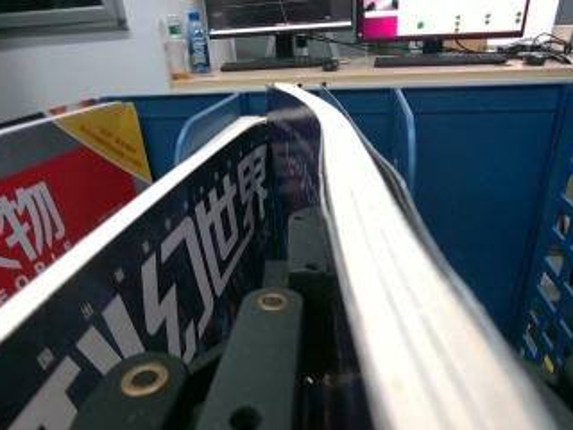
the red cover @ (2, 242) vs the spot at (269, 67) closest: The red cover @ (2, 242).
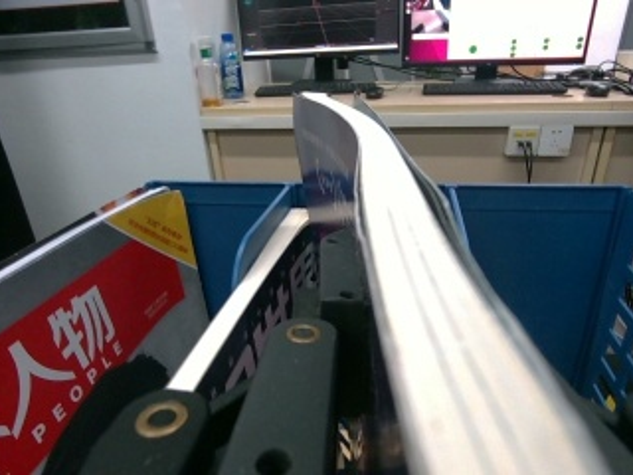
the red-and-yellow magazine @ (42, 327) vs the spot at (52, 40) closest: The red-and-yellow magazine @ (42, 327).
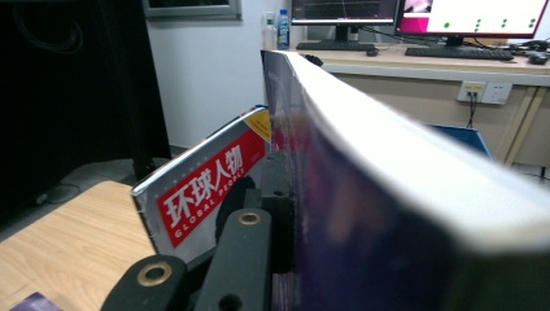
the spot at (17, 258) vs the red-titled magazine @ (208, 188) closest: The red-titled magazine @ (208, 188).
